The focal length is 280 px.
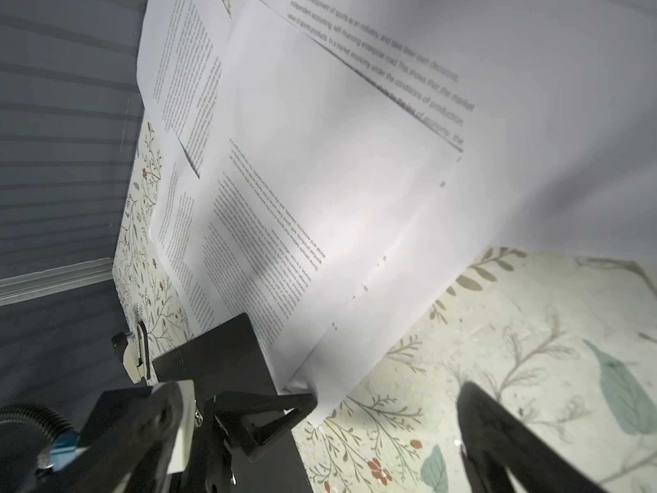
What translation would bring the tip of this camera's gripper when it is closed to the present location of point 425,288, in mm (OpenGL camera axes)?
(56, 27, -59)

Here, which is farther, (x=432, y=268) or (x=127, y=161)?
(x=127, y=161)

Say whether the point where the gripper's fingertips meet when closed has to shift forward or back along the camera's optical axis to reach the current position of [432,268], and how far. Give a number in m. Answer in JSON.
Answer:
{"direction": "forward", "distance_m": 0.054}

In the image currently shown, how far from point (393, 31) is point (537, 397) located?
0.176 m

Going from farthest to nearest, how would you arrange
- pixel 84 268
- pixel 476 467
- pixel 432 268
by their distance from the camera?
pixel 84 268, pixel 432 268, pixel 476 467

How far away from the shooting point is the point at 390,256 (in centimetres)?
16.4

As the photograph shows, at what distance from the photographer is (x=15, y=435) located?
0.585m

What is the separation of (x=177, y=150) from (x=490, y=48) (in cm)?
33.3

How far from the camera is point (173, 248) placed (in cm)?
39.9

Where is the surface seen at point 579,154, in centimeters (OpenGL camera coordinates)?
(9.2, 3.2, -10.3)

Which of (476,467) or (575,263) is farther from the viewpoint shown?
(575,263)

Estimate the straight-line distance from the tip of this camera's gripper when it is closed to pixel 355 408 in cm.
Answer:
13.4

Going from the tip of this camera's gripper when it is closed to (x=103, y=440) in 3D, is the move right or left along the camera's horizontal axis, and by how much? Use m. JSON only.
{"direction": "left", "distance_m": 0.051}

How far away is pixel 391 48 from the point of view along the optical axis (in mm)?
139

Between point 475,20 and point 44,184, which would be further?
point 44,184

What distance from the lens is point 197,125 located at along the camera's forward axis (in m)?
0.286

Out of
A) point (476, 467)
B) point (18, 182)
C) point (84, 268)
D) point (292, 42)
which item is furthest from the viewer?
point (84, 268)

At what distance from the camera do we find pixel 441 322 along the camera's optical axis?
151mm

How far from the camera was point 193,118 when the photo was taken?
0.290 meters

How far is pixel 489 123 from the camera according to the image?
0.119 m

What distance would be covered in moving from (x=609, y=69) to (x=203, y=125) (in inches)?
11.56

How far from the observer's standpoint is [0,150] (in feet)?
1.239

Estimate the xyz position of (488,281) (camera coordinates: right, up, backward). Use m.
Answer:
(0.075, -0.015, -0.132)

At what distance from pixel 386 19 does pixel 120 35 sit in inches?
14.58

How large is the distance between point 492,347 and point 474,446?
0.194 feet

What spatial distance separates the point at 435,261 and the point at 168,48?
348 millimetres

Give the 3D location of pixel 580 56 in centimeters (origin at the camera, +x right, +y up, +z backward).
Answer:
(8.8, 6.3, -9.8)
